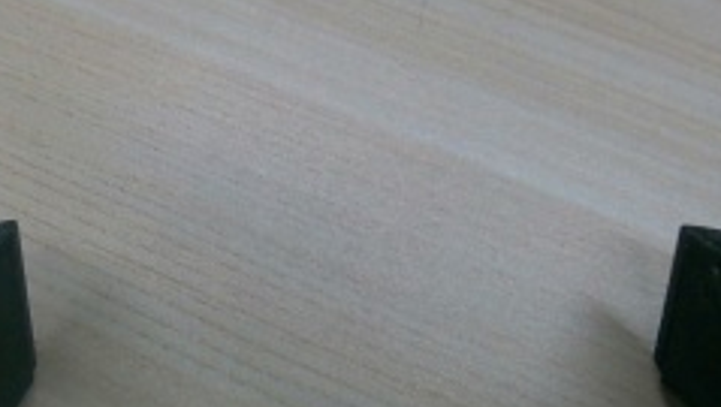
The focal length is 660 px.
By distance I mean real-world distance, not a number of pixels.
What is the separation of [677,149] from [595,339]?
0.133 feet

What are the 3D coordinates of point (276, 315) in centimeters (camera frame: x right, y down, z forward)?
(-1.3, 1.7, 10.0)

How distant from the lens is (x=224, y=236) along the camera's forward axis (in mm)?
104

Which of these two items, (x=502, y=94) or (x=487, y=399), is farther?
(x=502, y=94)

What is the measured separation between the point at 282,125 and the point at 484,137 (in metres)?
0.036

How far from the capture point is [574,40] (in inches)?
5.20

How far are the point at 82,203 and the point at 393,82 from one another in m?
0.059

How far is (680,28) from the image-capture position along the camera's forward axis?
0.136m

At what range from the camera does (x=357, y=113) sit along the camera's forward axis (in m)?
0.118

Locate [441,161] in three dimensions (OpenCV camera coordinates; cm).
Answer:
(1.4, -0.7, 11.6)

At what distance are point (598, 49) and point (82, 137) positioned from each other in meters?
0.098

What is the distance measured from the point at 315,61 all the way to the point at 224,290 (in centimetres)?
4.8

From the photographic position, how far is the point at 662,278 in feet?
0.363

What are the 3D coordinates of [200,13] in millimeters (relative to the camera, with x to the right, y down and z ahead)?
(-31, -37, 125)

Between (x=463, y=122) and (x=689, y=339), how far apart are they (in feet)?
0.168

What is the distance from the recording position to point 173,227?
0.104 m

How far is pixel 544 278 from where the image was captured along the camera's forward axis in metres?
0.108

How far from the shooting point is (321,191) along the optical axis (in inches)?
4.35

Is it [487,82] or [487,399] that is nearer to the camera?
[487,399]

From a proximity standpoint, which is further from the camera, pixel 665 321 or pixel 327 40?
pixel 327 40

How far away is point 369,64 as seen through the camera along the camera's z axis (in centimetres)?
12.4
